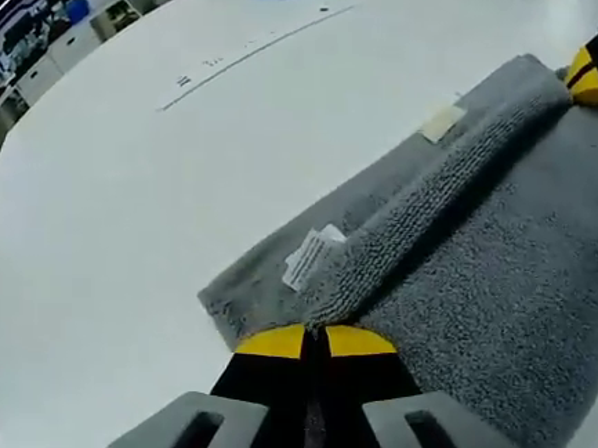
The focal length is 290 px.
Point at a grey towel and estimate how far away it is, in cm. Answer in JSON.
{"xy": [495, 256], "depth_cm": 11.9}
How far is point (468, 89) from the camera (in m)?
0.208
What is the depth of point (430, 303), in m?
0.113
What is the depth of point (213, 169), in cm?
19.7
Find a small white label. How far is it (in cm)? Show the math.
Position in the image: (319, 242)
Edges: (285, 283), (335, 227)
Size in the image = sqrt((335 - 285)^2 + (283 - 227)^2) = 75 px
Real size ≈ 3.5 cm
Depth = focal length * real size / size in the image = 290 * 3.5 / 75 = 13.5 cm
